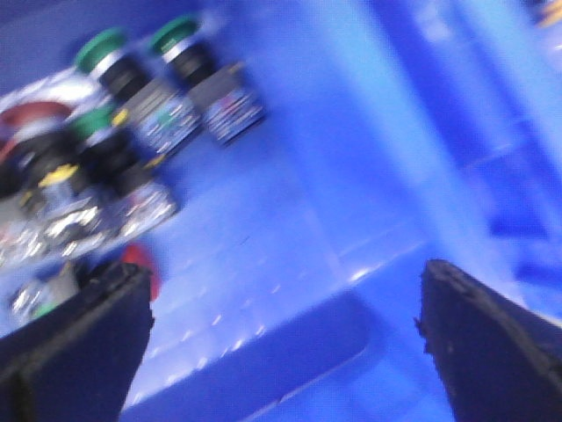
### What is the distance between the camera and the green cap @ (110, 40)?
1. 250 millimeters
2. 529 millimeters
1.

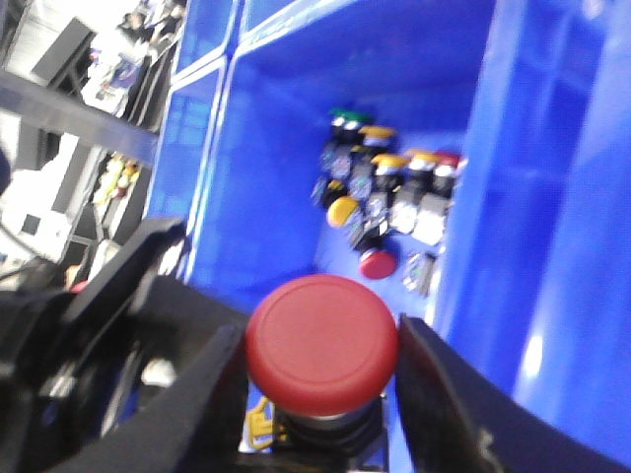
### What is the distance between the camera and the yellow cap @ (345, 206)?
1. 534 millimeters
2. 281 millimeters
1.

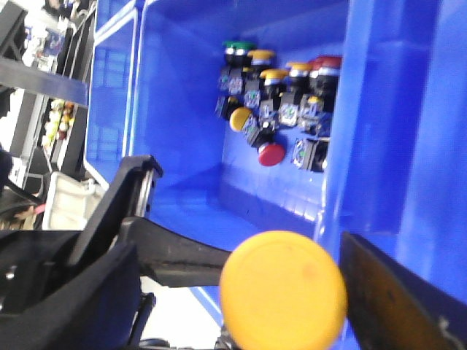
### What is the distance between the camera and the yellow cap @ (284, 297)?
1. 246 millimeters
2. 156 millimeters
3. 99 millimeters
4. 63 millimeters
3.

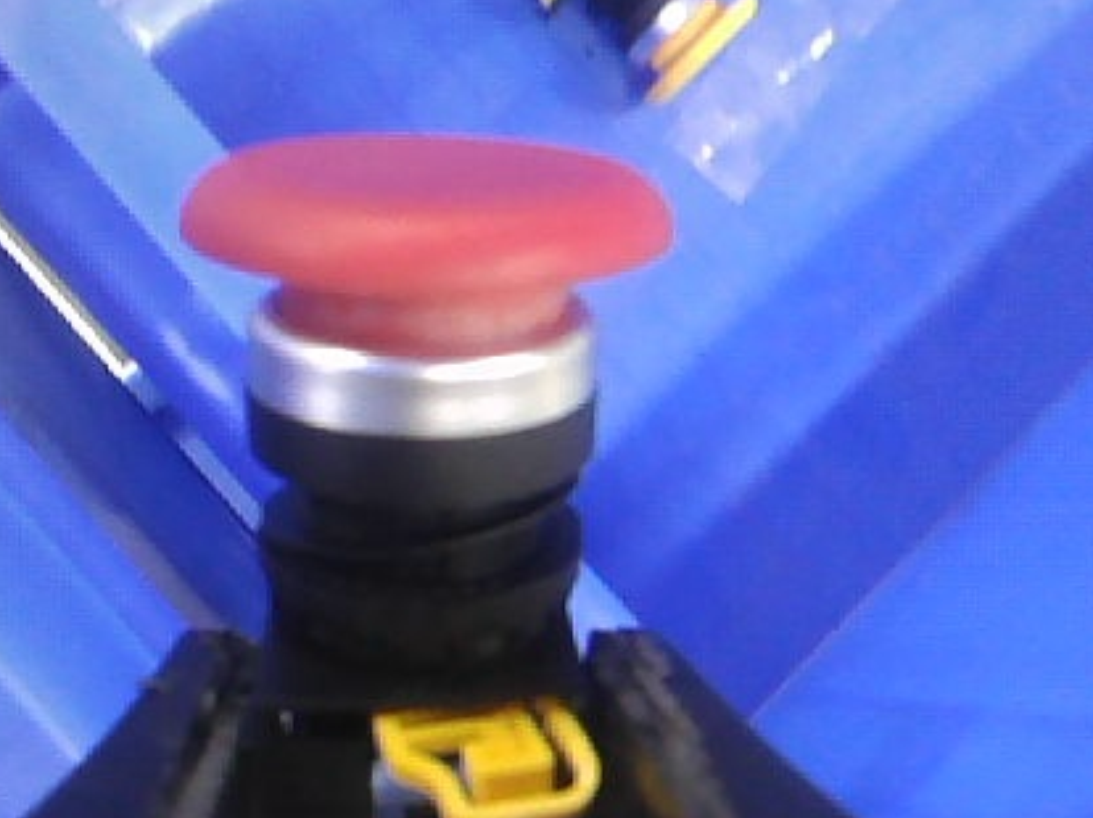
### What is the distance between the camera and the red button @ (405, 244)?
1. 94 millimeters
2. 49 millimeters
1.

